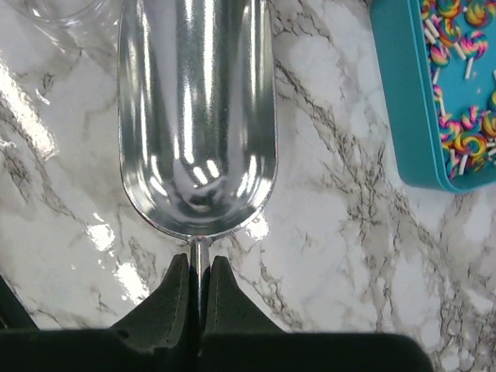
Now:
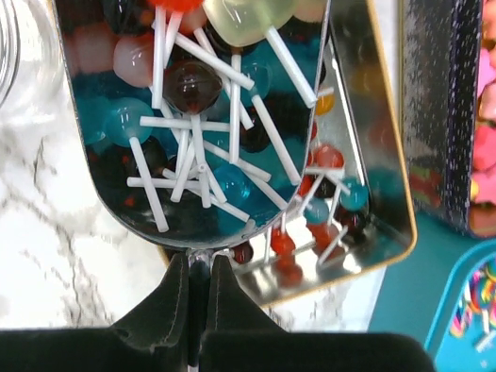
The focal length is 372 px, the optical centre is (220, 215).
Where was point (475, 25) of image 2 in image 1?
out of view
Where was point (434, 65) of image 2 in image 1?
out of view
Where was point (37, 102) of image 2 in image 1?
[117, 16]
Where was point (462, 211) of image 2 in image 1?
out of view
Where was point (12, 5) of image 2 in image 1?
out of view
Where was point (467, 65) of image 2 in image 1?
out of view
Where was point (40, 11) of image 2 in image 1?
out of view
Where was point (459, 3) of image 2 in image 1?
out of view
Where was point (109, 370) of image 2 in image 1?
on the gripper
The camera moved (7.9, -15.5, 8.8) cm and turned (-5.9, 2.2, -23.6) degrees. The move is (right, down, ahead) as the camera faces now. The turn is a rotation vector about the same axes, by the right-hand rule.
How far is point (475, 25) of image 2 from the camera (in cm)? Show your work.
Match in image 1: out of view, so can't triangulate
Depth ≈ 14.3 cm
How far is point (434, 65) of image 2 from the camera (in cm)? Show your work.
Match in image 1: out of view, so can't triangulate
Depth ≈ 16.8 cm
